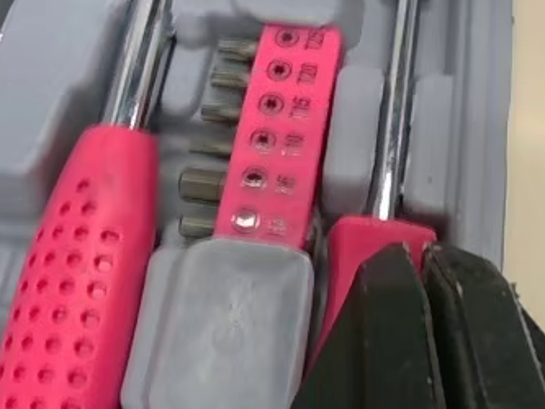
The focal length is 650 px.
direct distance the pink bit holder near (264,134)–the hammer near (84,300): 4.2 centimetres
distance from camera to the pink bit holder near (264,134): 12.0 centimetres
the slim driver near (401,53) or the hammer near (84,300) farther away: the slim driver
